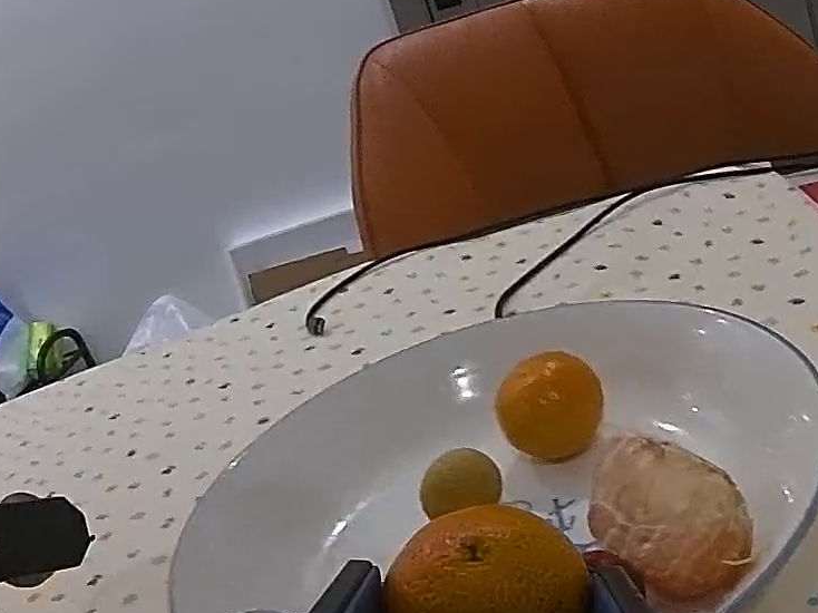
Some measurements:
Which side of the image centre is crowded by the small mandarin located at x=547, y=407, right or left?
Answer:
Right.
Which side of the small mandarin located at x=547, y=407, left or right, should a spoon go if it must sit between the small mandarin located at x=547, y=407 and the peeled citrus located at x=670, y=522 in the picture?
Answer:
Right.
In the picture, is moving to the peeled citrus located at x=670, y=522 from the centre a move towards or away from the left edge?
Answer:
Away from.
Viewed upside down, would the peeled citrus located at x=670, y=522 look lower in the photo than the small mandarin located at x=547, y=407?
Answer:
No.
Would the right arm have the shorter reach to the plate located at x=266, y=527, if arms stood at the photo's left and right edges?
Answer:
No.
